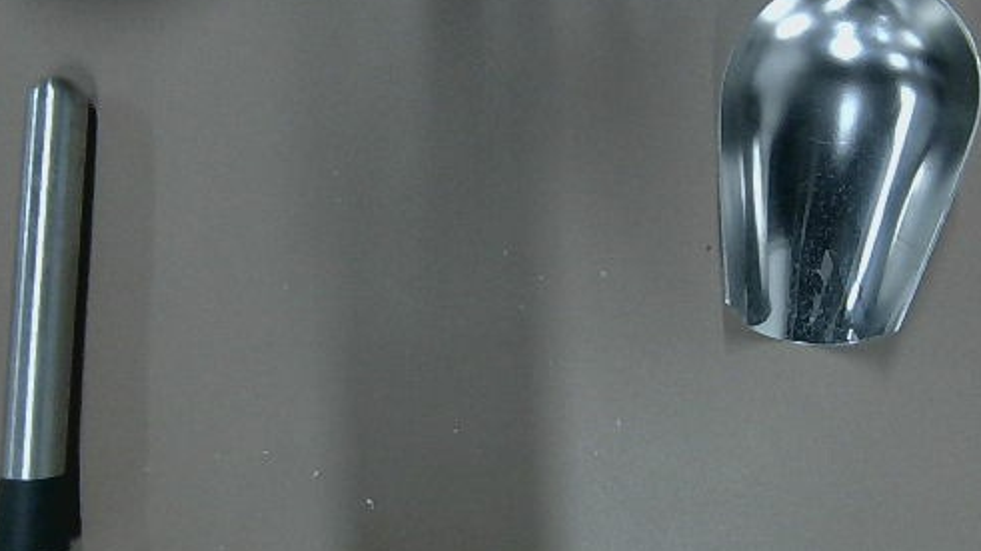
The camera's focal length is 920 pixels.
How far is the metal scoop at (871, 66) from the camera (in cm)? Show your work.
Physical span ≈ 8.8 cm
Edge pixels: (750, 28), (979, 100)
Span in the image = √((979 − 750)² + (100 − 28)²) = 240 px
Depth = focal length × physical span / span in the image = 920 × 8.8 / 240 = 33.7 cm
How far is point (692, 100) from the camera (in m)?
0.390
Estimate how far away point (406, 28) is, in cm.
40.2
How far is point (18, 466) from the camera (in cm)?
38.9
